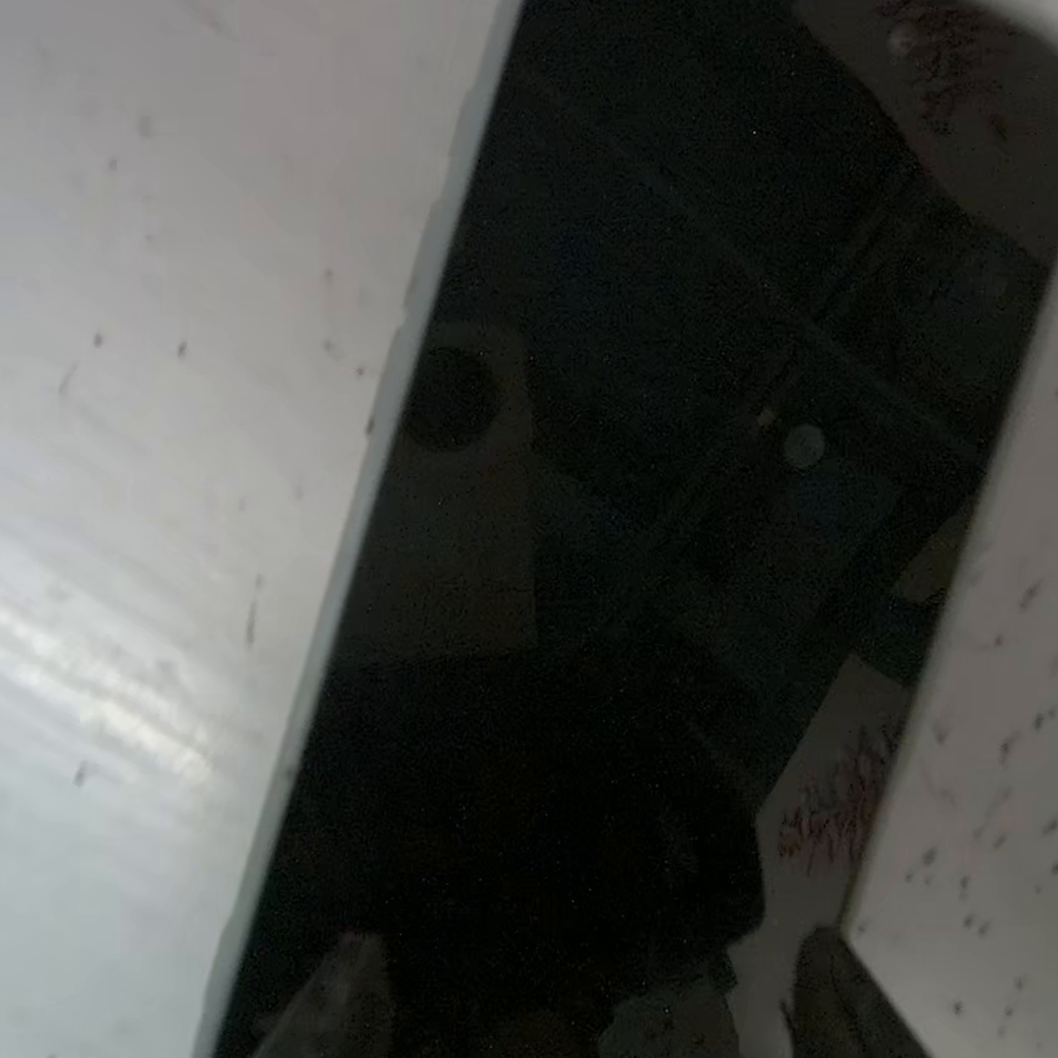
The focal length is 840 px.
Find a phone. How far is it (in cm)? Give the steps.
Pixel: (743, 258)
Edge pixels: (369, 464), (932, 644)
Size in the image = √((932 - 369)² + (644 - 464)²) = 591 px
Physical size ≈ 7.6 cm
Depth = focal length · physical size / size in the image = 840 · 7.6 / 591 = 10.8 cm
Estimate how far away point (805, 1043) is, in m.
0.089
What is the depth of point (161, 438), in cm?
9.4
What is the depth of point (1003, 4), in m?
0.110
